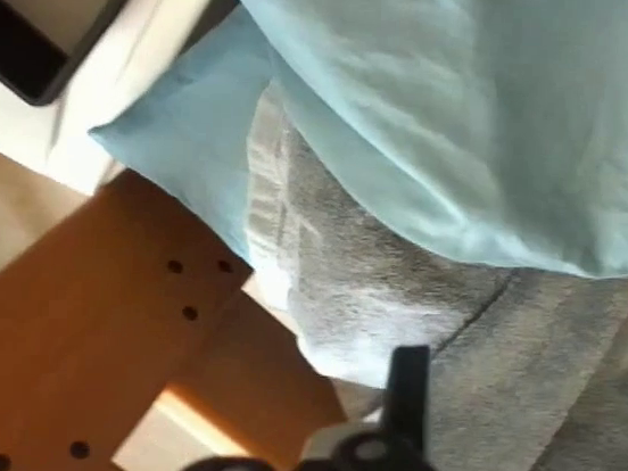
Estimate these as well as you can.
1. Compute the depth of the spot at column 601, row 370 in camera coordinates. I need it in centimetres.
I'd say 56.9 cm.
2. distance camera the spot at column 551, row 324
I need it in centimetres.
Around 52.4 cm.
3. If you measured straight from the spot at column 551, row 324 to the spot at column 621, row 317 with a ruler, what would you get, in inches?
Approximately 2.1 in.
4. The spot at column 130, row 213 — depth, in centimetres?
The camera is 71.0 cm from the spot at column 130, row 213.
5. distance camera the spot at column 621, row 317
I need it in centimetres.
Estimated at 53.5 cm.
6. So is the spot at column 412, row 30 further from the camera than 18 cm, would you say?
Yes
